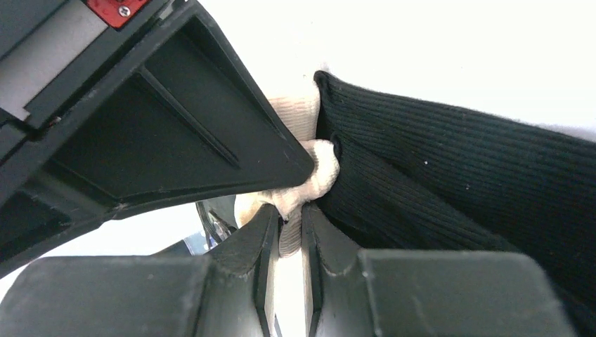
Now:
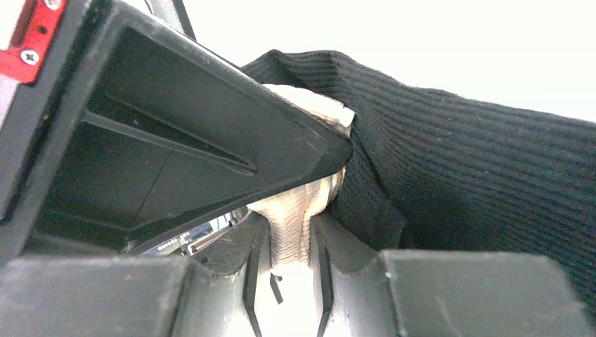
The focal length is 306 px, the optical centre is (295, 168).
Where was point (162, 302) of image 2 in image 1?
on the gripper
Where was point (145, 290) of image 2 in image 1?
on the gripper
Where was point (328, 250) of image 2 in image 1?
on the gripper
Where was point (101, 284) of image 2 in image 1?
on the gripper
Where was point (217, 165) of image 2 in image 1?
moved
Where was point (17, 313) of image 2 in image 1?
on the gripper
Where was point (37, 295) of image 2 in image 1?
on the gripper
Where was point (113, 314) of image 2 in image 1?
on the gripper
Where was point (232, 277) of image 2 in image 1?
on the gripper
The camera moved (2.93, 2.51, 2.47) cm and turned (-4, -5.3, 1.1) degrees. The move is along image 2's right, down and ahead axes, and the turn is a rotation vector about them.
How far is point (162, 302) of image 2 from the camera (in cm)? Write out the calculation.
Match in image 1: it moves with the camera, so can't triangulate
Estimated depth ≈ 3.2 cm
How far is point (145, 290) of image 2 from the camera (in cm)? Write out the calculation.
Match in image 1: it moves with the camera, so can't triangulate
Estimated depth ≈ 3.1 cm
